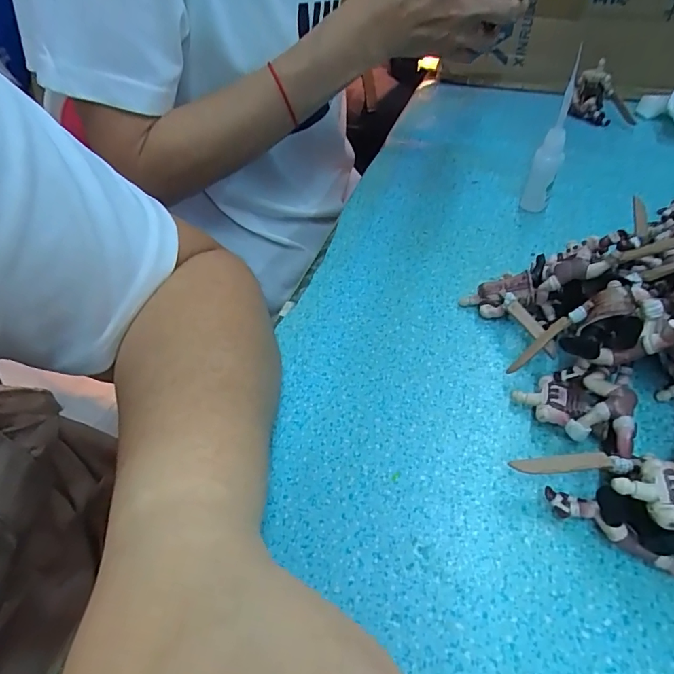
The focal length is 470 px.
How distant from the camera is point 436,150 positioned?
501mm

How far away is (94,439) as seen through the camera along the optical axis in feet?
1.334

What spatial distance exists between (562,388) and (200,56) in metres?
0.349

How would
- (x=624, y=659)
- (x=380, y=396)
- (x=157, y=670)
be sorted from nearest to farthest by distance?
(x=157, y=670) → (x=624, y=659) → (x=380, y=396)

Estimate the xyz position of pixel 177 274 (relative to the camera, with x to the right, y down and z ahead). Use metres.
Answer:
(-0.085, -0.033, 0.254)

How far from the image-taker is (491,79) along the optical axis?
611 mm

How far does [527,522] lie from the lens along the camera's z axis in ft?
0.734

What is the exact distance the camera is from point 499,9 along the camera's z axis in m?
0.345

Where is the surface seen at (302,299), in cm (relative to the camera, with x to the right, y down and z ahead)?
(-2.5, -2.7, 34.6)

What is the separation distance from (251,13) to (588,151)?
33.9 centimetres

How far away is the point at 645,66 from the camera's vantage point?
54.2 centimetres

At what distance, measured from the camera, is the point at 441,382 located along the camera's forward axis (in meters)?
0.286

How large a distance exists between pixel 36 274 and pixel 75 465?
21.4 centimetres

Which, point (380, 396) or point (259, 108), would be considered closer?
point (380, 396)

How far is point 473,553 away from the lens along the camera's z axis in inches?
8.49

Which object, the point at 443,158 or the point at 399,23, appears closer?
the point at 399,23

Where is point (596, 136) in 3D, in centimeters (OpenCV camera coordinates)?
(27.8, -21.4, 50.3)

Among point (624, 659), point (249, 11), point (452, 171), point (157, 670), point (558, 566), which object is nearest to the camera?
point (157, 670)

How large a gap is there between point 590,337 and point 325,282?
0.186 metres

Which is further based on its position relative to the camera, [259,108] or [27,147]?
[259,108]

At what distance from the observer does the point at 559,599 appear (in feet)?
0.657

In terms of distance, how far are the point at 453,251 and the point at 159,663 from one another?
1.107 feet

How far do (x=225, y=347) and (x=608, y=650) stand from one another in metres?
0.200
